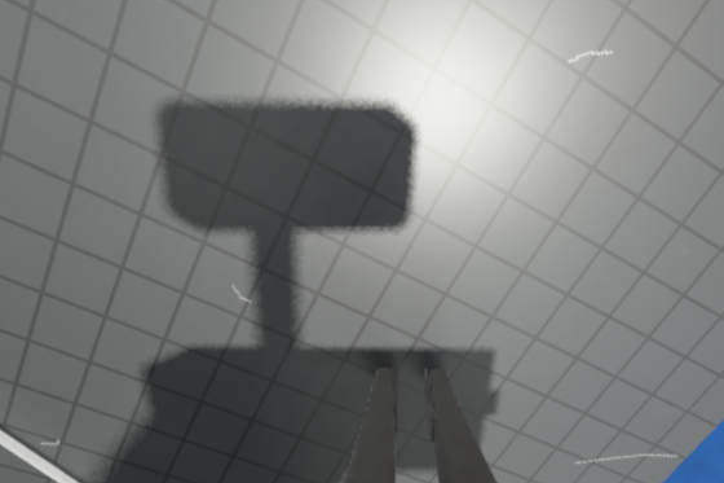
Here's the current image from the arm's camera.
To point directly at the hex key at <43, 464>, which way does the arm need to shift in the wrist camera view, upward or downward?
Down

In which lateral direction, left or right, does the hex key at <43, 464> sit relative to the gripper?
Left

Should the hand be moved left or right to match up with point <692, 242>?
Right

